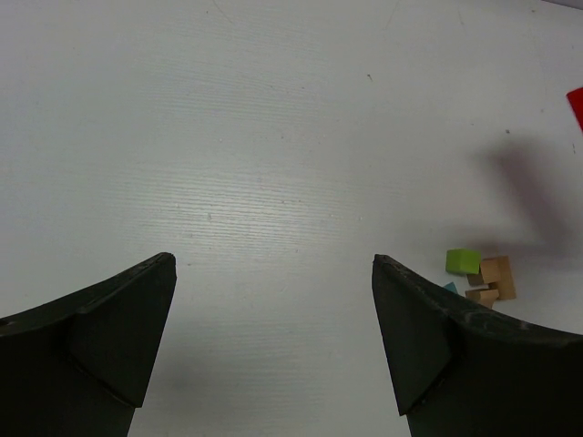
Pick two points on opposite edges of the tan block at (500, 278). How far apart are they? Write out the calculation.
Actual span ≈ 4.8 cm
Edges: (496, 258), (505, 299)
Span in the image = √((505 − 496)² + (299 − 258)²) = 42 px
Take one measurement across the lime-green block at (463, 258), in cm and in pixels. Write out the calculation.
Actual span ≈ 2.9 cm
Edges: (462, 274), (464, 249)
Span in the image = √((464 − 462)² + (274 − 249)²) = 25 px
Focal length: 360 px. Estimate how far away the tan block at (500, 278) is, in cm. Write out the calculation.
Distance = focal length × actual span / span in the image = 360 × 4.8 / 42 = 41.1 cm
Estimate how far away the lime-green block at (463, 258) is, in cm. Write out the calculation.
Distance = focal length × actual span / span in the image = 360 × 2.9 / 25 = 41.8 cm
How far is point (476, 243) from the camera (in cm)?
43.6
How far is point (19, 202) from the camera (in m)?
0.330
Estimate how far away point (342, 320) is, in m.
0.382
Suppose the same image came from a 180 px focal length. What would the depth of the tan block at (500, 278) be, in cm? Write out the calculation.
Distance = focal length × actual span / span in the image = 180 × 4.8 / 42 = 20.6 cm
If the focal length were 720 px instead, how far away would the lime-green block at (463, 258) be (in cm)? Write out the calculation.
Distance = focal length × actual span / span in the image = 720 × 2.9 / 25 = 83.5 cm
